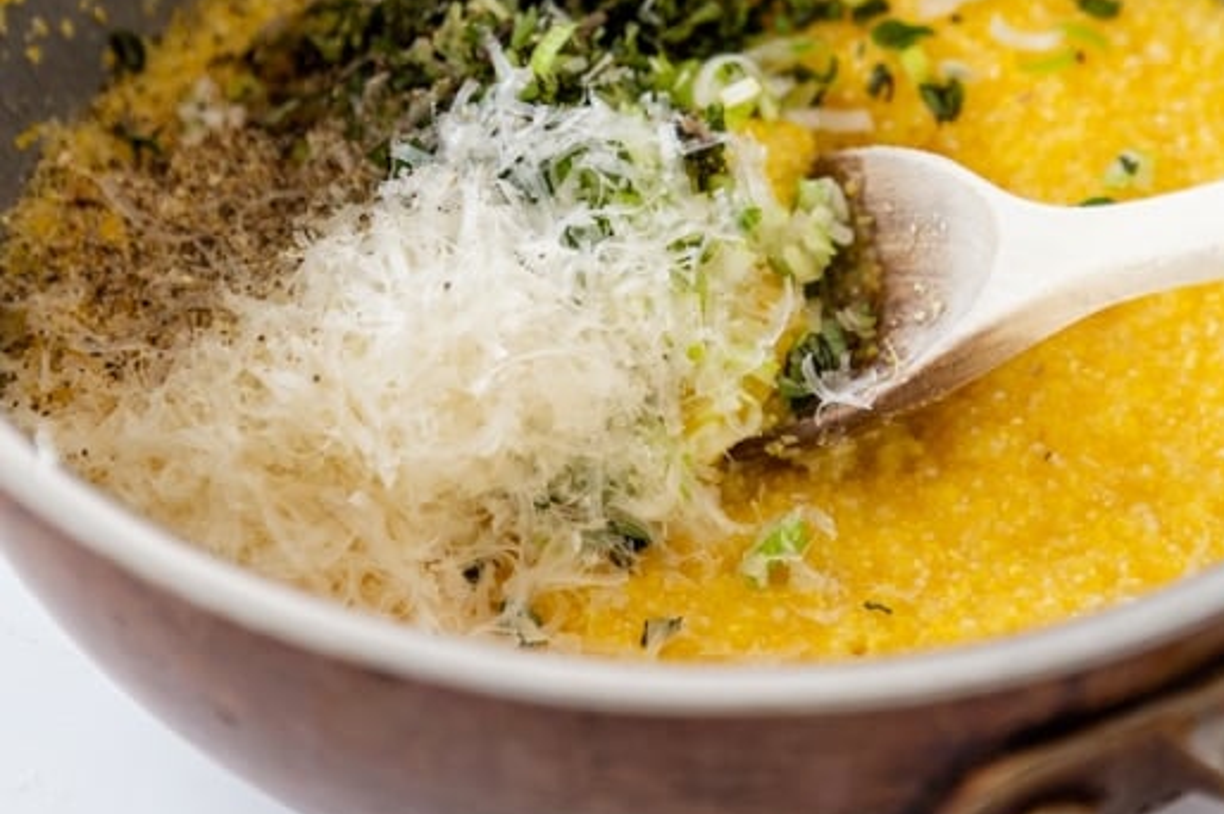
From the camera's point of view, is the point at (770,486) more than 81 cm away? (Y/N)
N
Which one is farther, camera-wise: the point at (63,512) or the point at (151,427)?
the point at (151,427)
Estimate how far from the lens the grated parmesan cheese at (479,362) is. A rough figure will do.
48 cm
